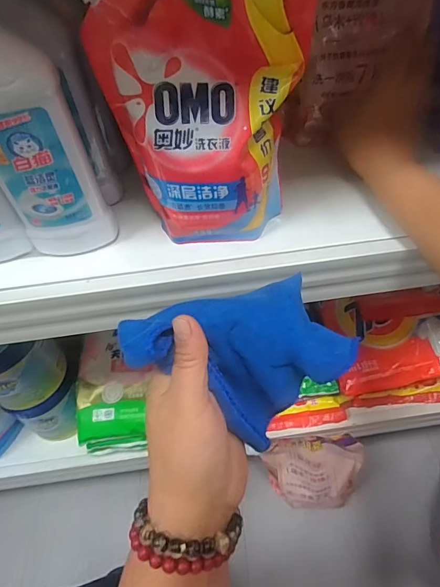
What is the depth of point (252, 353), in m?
0.255
